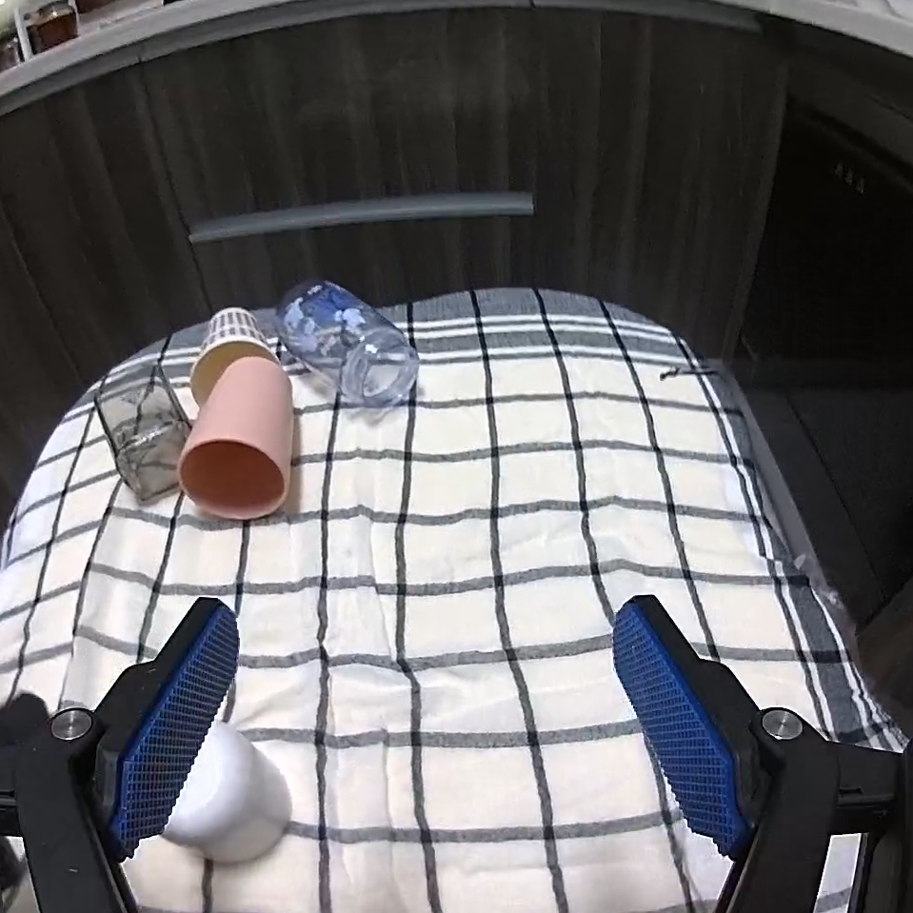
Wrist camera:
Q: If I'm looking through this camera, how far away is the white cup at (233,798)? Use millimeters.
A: 204 mm
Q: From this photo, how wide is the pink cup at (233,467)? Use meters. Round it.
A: 0.07 m
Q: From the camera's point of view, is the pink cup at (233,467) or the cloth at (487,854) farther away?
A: The pink cup
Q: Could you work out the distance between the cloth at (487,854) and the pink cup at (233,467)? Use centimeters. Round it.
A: 29 cm
